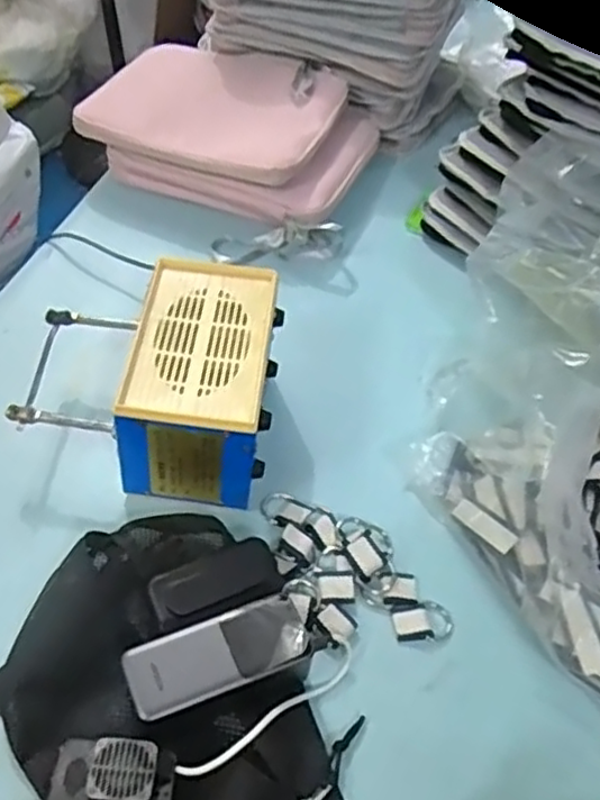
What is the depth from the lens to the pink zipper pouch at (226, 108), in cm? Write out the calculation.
Edge pixels: (102, 85), (324, 140)
True span parallel to the image plane ≈ 27.8 cm
Span in pixels = sqrt((324 - 102)^2 + (140 - 85)^2) = 229 px
Focal length ≈ 740 px
Depth = focal length * true span / span in pixels = 740 * 27.8 / 229 = 89.8 cm
